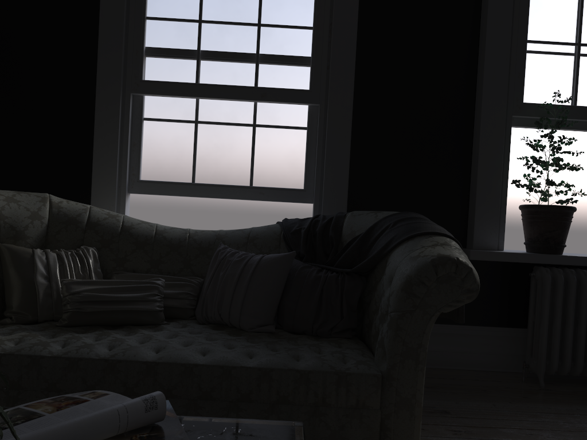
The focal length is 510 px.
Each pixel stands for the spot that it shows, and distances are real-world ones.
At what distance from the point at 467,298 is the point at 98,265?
2.05 m

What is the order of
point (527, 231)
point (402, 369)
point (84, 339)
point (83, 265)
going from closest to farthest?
point (402, 369), point (84, 339), point (83, 265), point (527, 231)

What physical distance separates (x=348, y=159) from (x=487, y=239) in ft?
3.83

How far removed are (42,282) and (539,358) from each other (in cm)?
318

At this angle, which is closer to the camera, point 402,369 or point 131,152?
point 402,369

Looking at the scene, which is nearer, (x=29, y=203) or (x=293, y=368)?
(x=293, y=368)

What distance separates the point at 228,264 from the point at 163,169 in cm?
126

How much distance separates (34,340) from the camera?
229 centimetres

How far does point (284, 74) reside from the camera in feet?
12.1

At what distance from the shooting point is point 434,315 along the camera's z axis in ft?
7.04

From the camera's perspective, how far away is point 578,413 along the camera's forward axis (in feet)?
9.89

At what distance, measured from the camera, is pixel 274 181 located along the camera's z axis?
377 cm

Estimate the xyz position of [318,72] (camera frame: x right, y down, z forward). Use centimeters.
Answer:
(18, -114, 368)

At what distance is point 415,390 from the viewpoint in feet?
7.06

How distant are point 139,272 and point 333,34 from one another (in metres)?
2.14

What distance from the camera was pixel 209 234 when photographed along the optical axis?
128 inches

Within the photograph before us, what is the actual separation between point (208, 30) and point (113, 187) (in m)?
1.33

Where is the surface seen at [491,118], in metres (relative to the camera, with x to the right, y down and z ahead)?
(1.43, -0.80, 3.67)

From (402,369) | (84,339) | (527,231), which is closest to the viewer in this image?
(402,369)

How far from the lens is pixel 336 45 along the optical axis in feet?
12.0

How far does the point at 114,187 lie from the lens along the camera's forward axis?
3.65 meters

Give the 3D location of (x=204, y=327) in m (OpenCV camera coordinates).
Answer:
(-0.47, 0.52, 2.71)

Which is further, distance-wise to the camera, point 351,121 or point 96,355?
point 351,121
